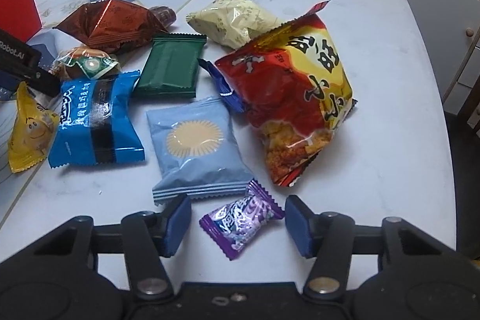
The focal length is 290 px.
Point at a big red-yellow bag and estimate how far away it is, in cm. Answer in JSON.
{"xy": [293, 102], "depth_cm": 15.9}
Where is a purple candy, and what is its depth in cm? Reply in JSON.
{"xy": [242, 220], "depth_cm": 15.3}
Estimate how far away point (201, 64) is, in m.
0.233
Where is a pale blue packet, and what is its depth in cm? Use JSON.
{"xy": [197, 149], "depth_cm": 17.0}
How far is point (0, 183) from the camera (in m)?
0.166
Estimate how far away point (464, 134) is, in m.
0.625
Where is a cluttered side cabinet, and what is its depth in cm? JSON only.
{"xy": [443, 9], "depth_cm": 56.1}
